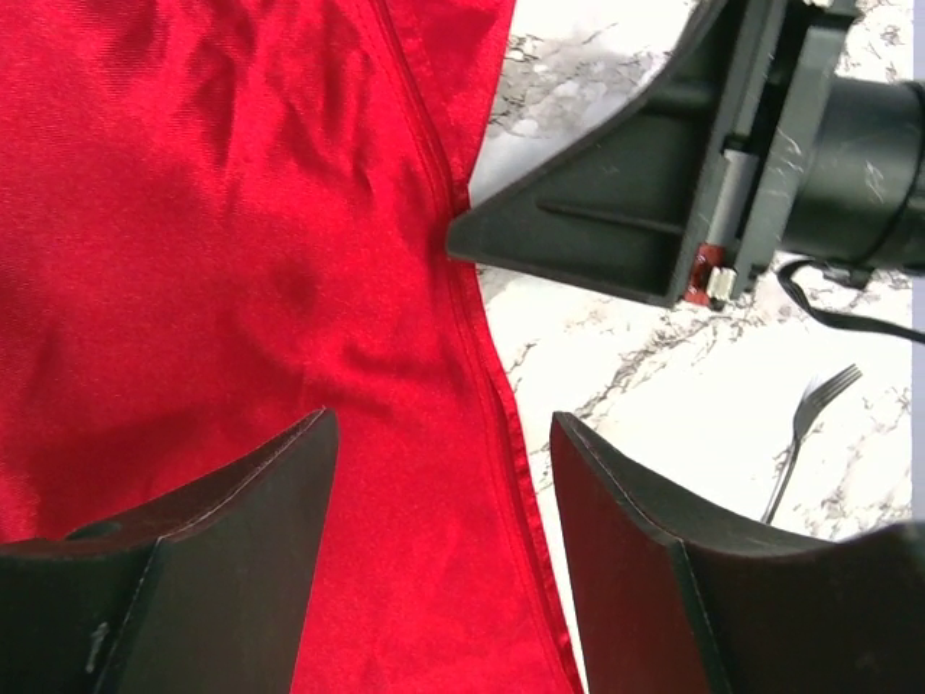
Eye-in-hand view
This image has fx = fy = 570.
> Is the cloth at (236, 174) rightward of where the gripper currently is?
No.
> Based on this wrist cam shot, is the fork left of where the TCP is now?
No.
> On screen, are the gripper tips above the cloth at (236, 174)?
No.
